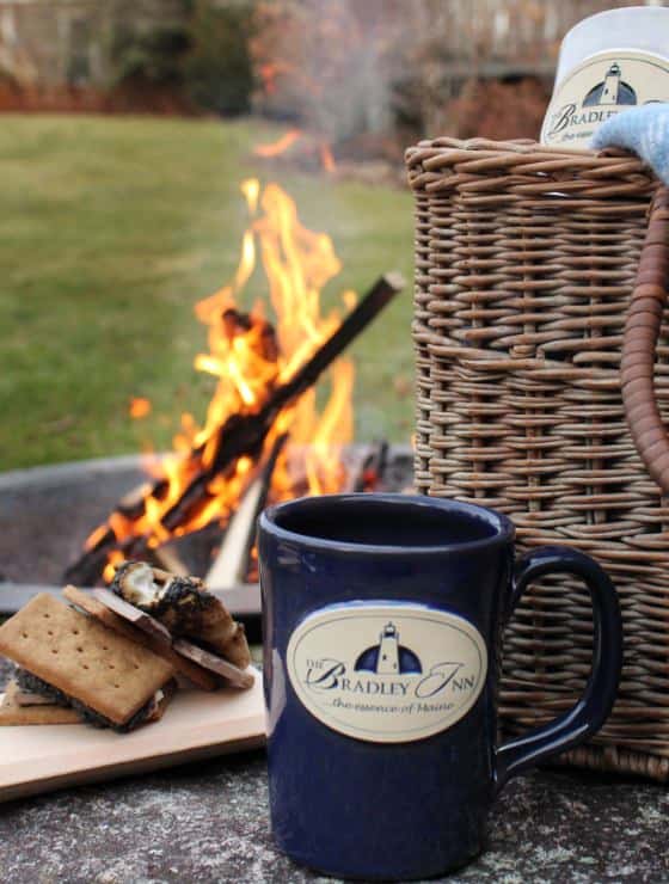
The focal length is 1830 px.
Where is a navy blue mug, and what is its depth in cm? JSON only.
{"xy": [403, 677], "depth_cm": 55.2}
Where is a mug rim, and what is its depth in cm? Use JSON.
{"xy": [399, 548], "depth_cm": 54.8}
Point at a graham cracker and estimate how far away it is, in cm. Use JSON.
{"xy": [141, 638], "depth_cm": 65.6}
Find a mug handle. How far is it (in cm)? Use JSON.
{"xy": [600, 673], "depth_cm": 59.0}
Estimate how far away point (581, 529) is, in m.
0.616
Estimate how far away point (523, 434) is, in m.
0.620
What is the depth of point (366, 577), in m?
0.549
